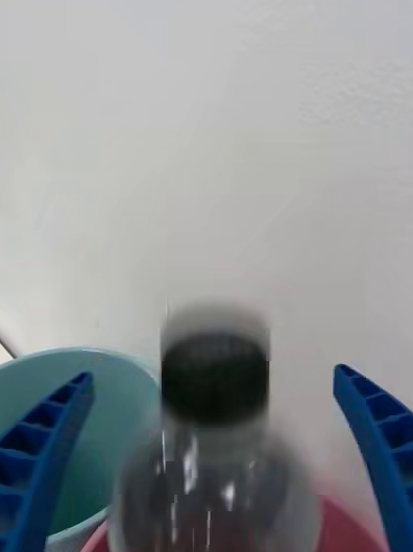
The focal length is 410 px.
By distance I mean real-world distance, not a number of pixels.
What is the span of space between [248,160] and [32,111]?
0.932ft

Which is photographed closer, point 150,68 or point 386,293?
point 386,293

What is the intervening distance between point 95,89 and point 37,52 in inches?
4.01

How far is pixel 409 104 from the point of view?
0.16 m

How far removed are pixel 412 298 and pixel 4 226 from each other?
54.3 cm

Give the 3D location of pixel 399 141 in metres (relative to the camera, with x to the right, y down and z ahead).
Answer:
(0.081, -0.057, 0.169)

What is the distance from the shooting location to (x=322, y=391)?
0.789 feet

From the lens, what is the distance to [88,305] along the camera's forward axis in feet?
1.45

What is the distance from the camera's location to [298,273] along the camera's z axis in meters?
0.23

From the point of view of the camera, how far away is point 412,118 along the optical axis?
0.534 ft

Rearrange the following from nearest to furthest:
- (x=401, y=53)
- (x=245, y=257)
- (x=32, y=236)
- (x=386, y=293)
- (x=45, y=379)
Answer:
(x=401, y=53) → (x=386, y=293) → (x=245, y=257) → (x=45, y=379) → (x=32, y=236)

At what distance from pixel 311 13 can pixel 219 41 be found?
0.190ft

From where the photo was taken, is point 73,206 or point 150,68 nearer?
point 150,68

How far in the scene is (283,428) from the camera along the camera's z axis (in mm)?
275

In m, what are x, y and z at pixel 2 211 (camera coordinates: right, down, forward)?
(-0.278, -0.088, 0.557)

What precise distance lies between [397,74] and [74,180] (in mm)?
301

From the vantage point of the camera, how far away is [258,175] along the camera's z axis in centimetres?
22.8

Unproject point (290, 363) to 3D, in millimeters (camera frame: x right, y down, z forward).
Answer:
(52, 54, 253)

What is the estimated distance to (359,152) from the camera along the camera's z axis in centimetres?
18.3

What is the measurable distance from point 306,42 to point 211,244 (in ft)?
0.43

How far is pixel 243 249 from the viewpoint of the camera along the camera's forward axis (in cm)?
25.3

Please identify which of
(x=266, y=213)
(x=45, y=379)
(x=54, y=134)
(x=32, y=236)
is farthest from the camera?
(x=32, y=236)

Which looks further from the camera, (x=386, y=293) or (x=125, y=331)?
(x=125, y=331)
